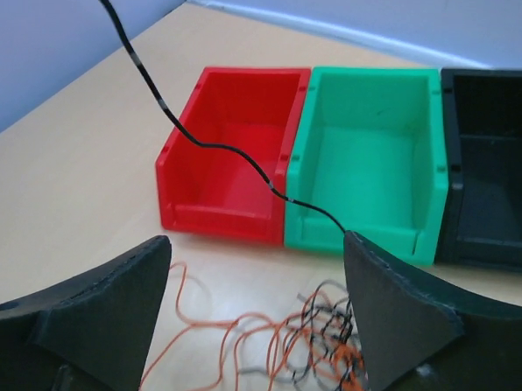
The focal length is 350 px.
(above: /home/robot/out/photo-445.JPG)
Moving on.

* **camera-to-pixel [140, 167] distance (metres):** 0.421
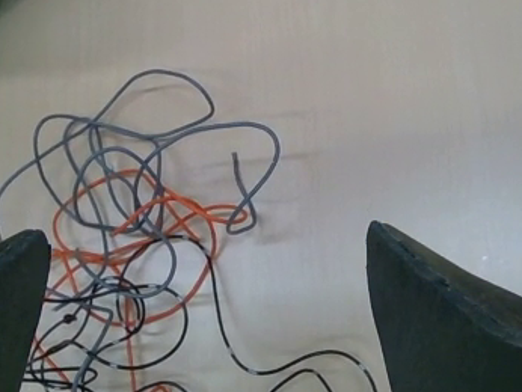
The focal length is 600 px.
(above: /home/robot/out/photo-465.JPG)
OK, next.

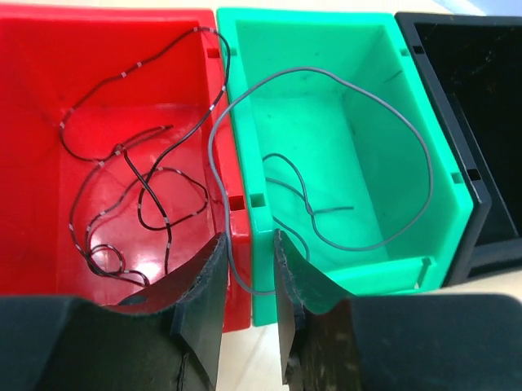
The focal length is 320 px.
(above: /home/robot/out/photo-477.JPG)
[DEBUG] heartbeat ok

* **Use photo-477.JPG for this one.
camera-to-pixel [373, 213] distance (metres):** 0.242
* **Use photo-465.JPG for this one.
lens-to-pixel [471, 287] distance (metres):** 0.103
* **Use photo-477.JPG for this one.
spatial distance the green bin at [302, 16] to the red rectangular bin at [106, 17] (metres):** 0.110
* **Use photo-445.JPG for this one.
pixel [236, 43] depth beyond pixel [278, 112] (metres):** 0.146
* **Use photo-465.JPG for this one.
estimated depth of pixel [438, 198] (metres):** 0.262
